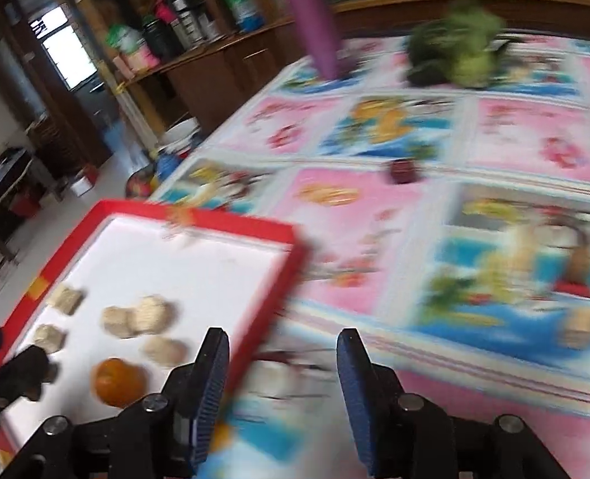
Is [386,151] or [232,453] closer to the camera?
[232,453]

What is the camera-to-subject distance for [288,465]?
14.3 cm

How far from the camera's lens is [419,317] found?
0.582 feet

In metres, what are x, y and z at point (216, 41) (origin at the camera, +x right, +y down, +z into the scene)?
(-0.346, -0.900, 1.349)

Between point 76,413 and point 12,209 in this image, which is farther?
point 12,209

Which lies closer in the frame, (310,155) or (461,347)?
(461,347)

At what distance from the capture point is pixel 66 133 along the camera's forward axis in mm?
2906

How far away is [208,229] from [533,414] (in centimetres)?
25.8

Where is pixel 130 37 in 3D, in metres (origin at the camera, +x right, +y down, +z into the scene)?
(-0.873, -1.102, 1.471)

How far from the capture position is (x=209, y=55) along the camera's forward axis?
4.273ft

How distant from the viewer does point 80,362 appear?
223mm

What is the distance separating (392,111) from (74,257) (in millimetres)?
378

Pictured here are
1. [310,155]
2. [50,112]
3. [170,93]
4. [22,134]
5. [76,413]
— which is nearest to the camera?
[76,413]

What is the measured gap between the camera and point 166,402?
0.249ft

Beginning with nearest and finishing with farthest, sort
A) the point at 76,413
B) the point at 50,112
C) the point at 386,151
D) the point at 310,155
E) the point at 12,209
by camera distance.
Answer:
the point at 76,413, the point at 386,151, the point at 310,155, the point at 50,112, the point at 12,209

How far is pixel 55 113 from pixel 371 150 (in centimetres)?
369.5

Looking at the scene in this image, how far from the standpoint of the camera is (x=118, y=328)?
21.8cm

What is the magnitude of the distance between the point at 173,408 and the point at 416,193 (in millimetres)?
221

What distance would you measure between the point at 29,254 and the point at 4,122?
241.3 cm

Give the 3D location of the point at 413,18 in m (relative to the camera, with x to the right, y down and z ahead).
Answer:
(0.417, -0.771, 0.969)

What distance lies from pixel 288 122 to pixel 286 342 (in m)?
0.29

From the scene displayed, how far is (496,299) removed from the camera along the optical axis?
16.6 cm

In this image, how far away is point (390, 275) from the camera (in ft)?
0.67
